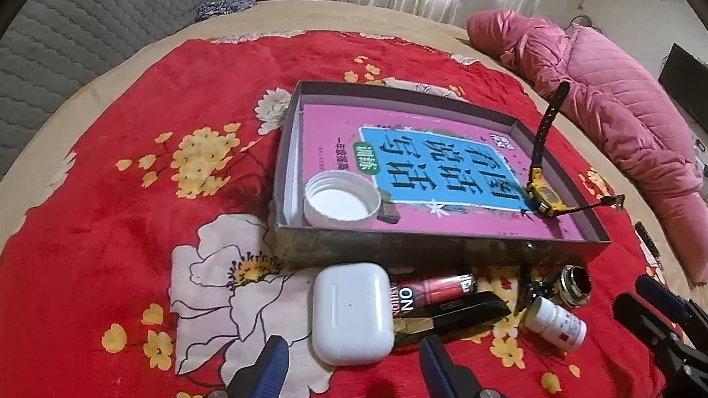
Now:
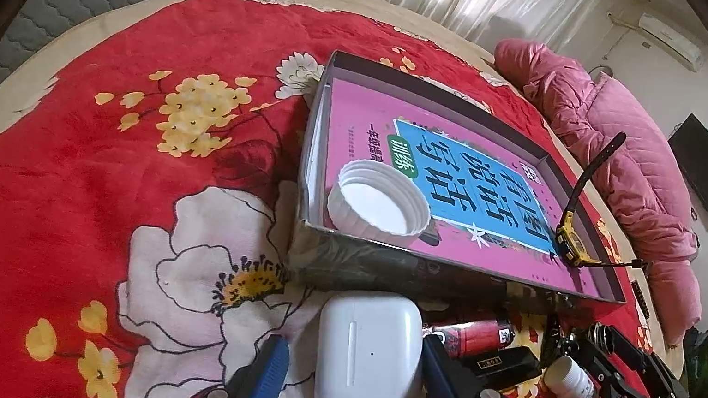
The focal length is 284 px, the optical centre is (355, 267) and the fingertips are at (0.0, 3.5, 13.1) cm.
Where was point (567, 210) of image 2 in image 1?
[533, 167]
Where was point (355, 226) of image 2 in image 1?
[321, 221]
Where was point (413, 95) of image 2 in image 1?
[376, 100]
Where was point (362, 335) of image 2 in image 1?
[341, 295]
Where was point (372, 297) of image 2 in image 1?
[347, 268]
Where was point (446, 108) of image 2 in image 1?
[409, 104]
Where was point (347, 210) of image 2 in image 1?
[312, 211]
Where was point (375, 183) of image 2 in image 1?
[339, 186]
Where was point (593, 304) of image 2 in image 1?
[573, 247]
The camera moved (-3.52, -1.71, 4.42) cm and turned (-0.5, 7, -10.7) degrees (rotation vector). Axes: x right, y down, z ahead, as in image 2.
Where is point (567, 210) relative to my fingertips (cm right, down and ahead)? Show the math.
In image 1: (533, 167)
Lens distortion: too large to triangulate
Estimated depth ≈ 21.2 cm
Right of the camera ≈ 20.3 cm
Down from the camera ≈ -5.5 cm
From the fingertips = (right, down, depth) − fingertips = (20.3, -5.5, 21.2) − (0.0, 3.5, 13.1) = (20.3, -9.0, 8.1) cm
Between the fingers? no
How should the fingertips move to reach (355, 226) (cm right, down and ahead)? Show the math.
In image 1: (321, 221)
Lens distortion: small
With the camera's turn undone = (321, 221) rotated by (0.5, -7, 10.7) degrees = (295, 209)
Shift in x = 295 − 355 = -60 px
Pixels from centre = 295 − 355 = -60 px
Depth = (focal length × move right − pixels from centre × move ahead) ÷ shift = (284 × (-3.52) − (-60) × 4.42) ÷ (-60) = (-999.68 − (-265.2)) ÷ (-60) = -734.48 ÷ (-60) = 12.2 cm
Right of the camera = (x − centre x) × depth ÷ focal length = (355 − 355) × 12.2 ÷ 284 = 0.0 cm
Down from the camera = (y − centre y) × depth ÷ focal length = (226 − 267) × 12.2 ÷ 284 = -1.8 cm
From the fingertips = (right, down, depth) − fingertips = (0.0, -1.8, 12.2) − (0.0, 3.5, 13.1) = (0.0, -5.3, -0.9) cm
Between the fingers? no
